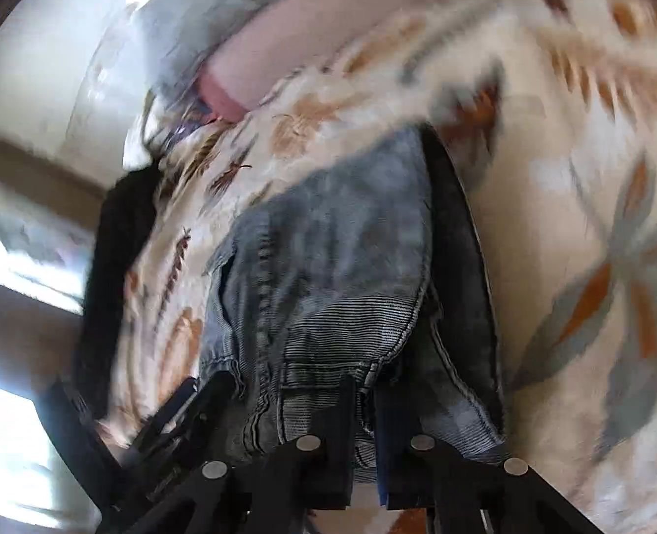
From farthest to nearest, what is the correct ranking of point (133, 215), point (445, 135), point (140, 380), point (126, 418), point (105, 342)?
point (133, 215), point (105, 342), point (126, 418), point (140, 380), point (445, 135)

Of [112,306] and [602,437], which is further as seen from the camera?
[112,306]

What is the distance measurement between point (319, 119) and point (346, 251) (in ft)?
0.806

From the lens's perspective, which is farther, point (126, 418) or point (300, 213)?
point (126, 418)

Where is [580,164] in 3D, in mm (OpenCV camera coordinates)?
(138, -64, 120)

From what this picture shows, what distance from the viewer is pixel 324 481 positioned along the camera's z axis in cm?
6.4

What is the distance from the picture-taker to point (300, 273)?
164 millimetres

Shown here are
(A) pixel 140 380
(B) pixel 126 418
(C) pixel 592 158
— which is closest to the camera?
(C) pixel 592 158

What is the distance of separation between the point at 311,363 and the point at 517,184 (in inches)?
5.88

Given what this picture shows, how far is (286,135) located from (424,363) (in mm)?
344

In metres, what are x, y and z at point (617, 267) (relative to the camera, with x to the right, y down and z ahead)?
(0.131, -0.005, 0.092)

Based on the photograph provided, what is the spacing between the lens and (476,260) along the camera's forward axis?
0.446ft

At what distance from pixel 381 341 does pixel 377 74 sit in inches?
12.62

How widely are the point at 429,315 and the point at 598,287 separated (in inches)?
3.29

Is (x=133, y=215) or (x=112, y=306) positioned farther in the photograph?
(x=133, y=215)

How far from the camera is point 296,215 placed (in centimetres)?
18.7

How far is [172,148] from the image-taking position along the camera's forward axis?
0.721 meters

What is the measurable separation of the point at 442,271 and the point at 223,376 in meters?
0.138

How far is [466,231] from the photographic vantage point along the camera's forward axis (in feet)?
0.472

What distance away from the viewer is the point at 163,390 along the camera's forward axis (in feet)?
1.070

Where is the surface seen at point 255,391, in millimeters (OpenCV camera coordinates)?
(-40, 66, 151)

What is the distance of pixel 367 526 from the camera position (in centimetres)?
12.2

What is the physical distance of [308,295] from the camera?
15.4cm
